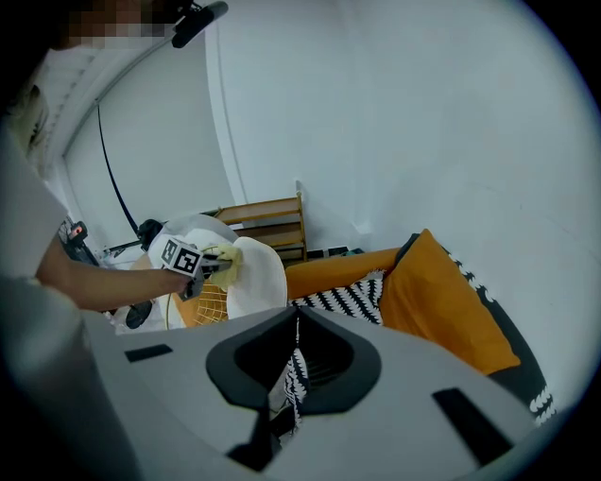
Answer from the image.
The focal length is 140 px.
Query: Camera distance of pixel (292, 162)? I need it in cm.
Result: 100.5 centimetres
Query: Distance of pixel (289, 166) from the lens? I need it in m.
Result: 1.023 metres
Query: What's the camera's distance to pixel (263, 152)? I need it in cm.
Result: 95.4 centimetres
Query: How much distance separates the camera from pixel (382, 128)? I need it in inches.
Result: 26.0 inches
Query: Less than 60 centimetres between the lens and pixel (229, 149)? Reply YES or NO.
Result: NO
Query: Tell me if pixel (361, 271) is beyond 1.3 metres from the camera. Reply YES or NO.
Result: NO
